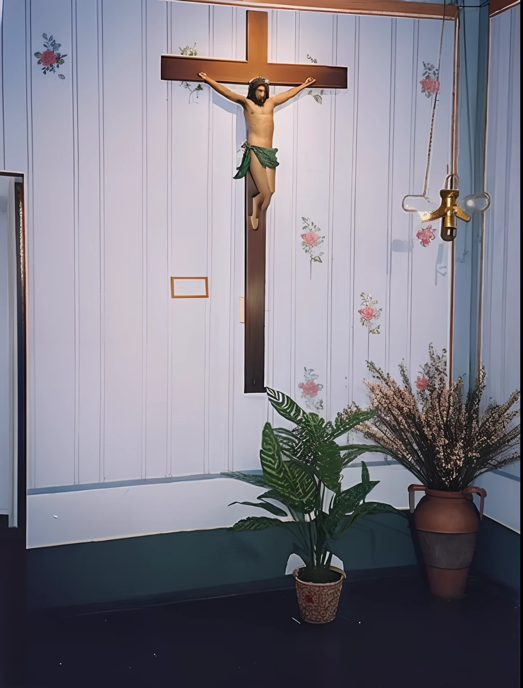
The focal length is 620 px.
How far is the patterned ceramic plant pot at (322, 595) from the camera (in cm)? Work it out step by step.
Edges: (330, 567), (330, 622)
Physical size ~ 20.1 cm
Apparent size = 622 - 567 = 55 px
Depth = focal length * physical size / apparent size = 620 * 20.1 / 55 = 226.6 cm
